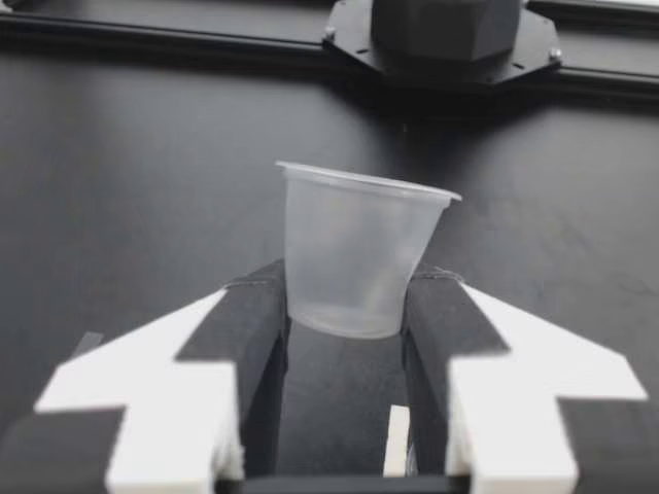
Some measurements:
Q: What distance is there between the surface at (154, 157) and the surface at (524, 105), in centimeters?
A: 28.4 centimeters
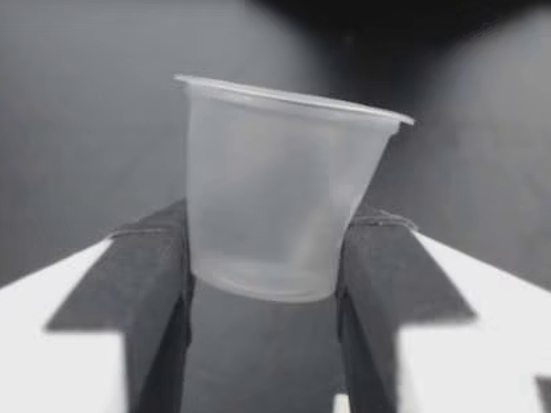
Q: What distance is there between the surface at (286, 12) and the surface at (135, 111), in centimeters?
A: 13.1 centimeters
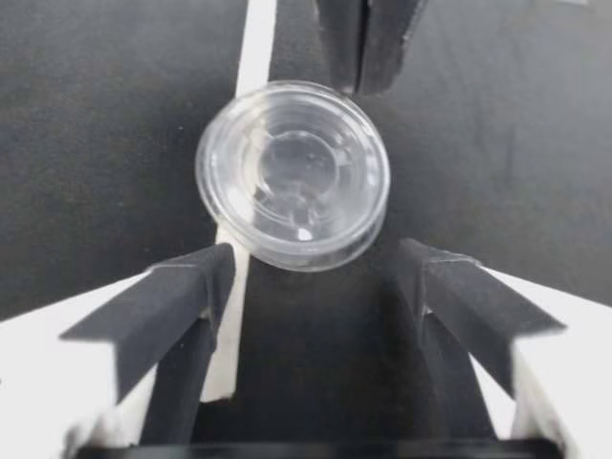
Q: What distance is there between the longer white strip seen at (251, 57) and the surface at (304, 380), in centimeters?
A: 10.0 centimeters
